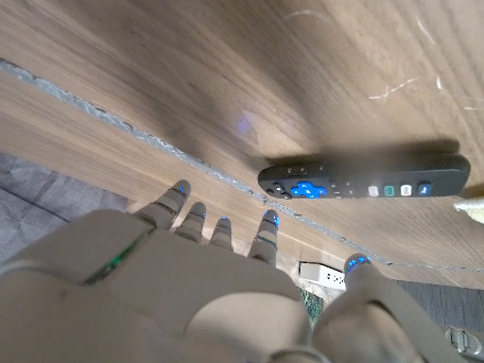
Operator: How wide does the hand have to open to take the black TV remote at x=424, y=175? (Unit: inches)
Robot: ~1.0in.
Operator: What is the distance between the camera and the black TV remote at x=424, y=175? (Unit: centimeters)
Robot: ~14.1cm.
